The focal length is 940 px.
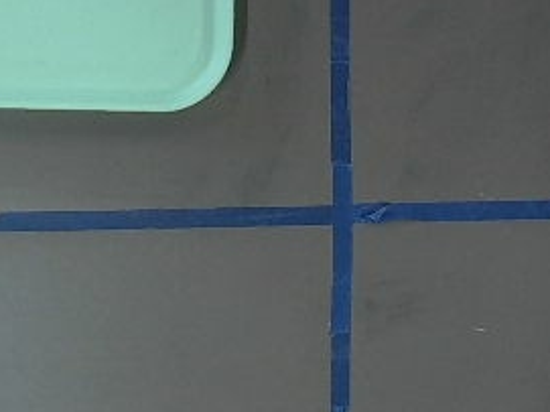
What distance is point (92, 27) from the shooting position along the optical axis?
0.47m

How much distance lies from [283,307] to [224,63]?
0.419ft

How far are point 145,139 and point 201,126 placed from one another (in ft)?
0.10

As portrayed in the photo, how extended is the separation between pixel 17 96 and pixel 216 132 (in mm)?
100

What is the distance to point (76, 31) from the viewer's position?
46.4cm

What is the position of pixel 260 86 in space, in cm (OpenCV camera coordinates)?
(-0.7, -6.0, 47.7)

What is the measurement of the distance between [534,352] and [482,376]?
0.03 metres

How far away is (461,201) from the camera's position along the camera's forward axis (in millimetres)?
492

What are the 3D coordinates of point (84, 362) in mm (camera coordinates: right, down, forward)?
(-99, 81, 481)

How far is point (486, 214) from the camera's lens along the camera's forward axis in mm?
494

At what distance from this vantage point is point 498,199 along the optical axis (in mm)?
493

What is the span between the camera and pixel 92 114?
0.47m

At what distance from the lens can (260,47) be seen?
475 mm

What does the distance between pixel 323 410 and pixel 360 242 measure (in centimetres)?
9.1

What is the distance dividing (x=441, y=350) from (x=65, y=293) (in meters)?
0.20

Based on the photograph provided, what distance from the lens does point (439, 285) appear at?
1.623ft

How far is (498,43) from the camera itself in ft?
1.59

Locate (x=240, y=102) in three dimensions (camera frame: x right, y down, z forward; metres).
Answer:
(-0.018, -0.052, 0.477)
